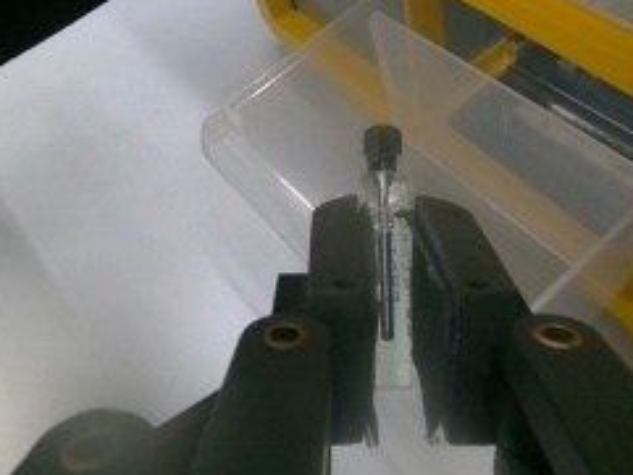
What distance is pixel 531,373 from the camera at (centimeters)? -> The depth is 6.2 cm.
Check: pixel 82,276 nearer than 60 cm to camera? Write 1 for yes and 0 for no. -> 1
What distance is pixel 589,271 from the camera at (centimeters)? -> Somewhere near 14.1 cm.
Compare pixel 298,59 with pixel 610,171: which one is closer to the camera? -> Closer: pixel 610,171
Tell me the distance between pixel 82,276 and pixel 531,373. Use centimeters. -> Best guess: 28.1 cm.
